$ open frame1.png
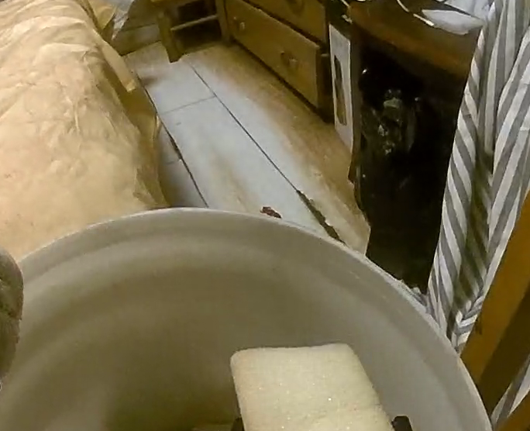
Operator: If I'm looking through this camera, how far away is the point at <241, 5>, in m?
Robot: 1.63
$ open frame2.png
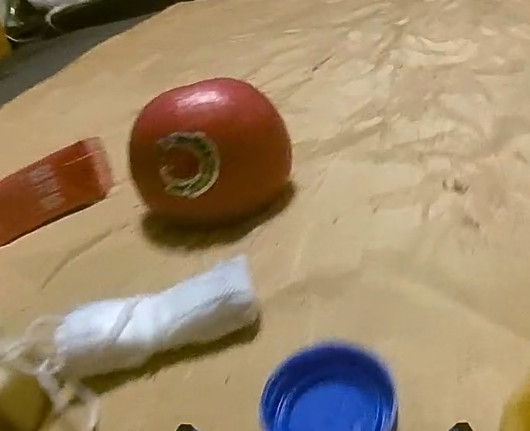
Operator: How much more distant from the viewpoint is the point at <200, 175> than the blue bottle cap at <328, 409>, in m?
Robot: 0.07
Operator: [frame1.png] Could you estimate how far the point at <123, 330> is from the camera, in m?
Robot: 0.24
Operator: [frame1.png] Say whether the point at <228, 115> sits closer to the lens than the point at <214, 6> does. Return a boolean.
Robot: true
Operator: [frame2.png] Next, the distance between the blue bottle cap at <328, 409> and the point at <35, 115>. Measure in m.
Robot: 0.61
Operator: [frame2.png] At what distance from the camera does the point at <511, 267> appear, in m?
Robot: 0.17
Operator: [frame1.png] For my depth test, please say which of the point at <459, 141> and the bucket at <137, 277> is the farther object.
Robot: point at <459, 141>
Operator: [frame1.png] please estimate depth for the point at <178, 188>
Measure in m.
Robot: 1.25
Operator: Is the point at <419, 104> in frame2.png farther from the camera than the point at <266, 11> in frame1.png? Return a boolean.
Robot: false
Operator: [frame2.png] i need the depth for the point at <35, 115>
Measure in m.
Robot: 0.59
